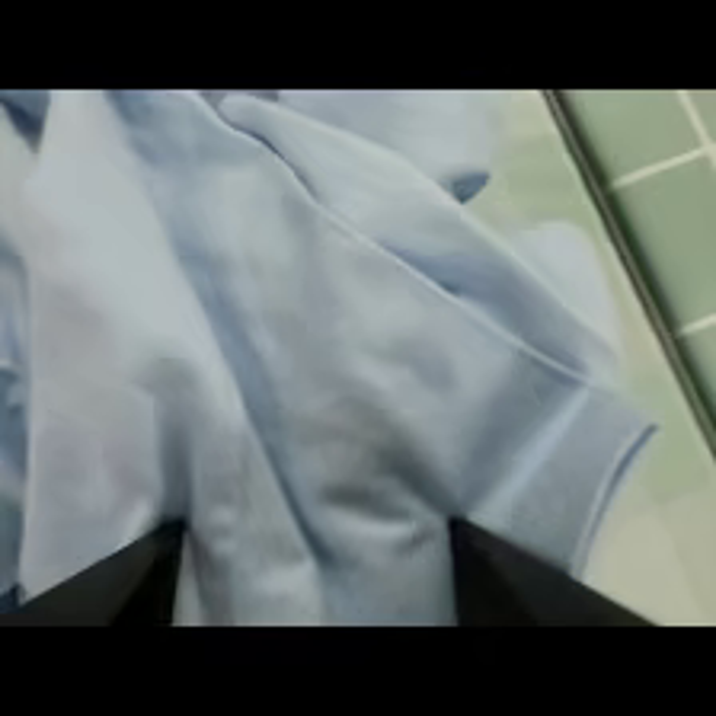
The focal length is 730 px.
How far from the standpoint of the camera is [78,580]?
0.494 feet

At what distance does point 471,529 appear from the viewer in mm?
186

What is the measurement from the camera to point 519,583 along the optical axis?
0.501 feet

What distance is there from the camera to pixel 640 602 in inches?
9.07

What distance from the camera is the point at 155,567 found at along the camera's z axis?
16.6cm

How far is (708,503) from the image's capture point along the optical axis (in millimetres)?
233

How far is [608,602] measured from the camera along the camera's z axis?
0.467 ft
